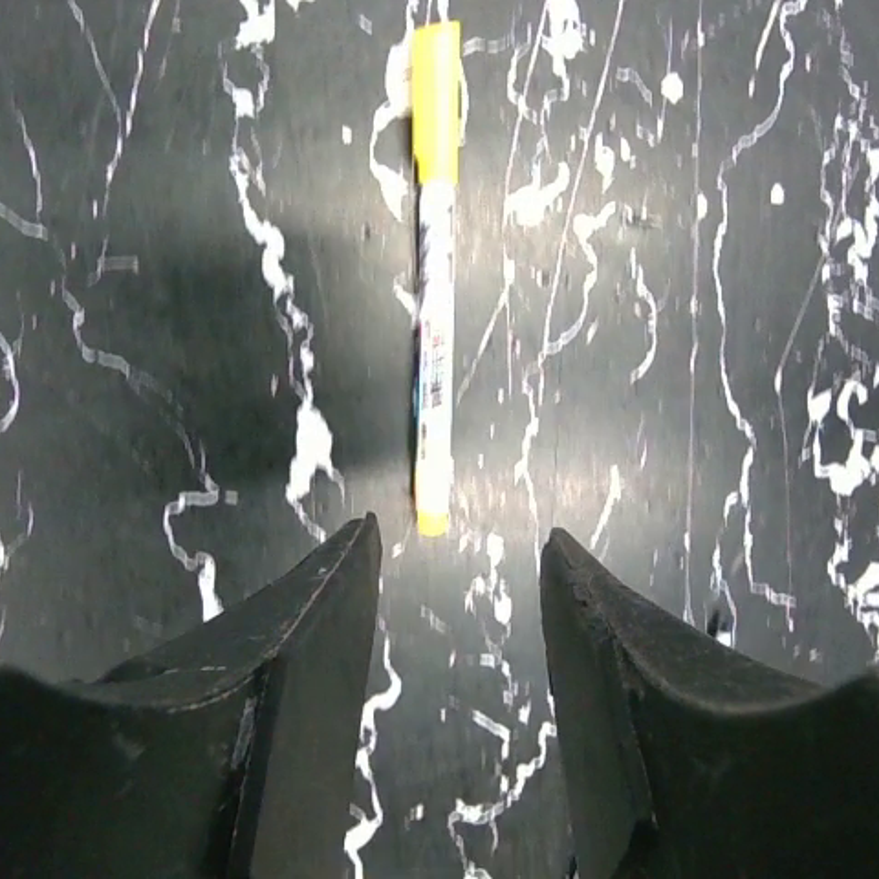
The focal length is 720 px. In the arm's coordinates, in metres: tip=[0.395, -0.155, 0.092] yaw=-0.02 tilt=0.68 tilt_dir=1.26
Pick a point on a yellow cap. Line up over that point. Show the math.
Yellow cap: pixel (434, 41)
Where the gripper would land: (403, 449)
Error right in the image: about 0.008 m
Error up in the image: about 0.113 m
Image right, in the arm's axes = (cos(yaw), sin(yaw)) = (cos(-0.02), sin(-0.02)) = (1.000, -0.020)
Image up, in the arm's axes = (-sin(yaw), cos(yaw)) = (0.020, 1.000)
Move = error right * image right + error up * image up = 0.008 * (1.000, -0.020) + 0.113 * (0.020, 1.000) = (0.010, 0.113) m
Goal = tip + move = (0.395, -0.155) + (0.010, 0.113) = (0.405, -0.042) m
Length of the move = sqrt(0.010^2 + 0.113^2) = 0.113 m
Already lined up (within 0.02 m)? 0.113 >= 0.02, so no
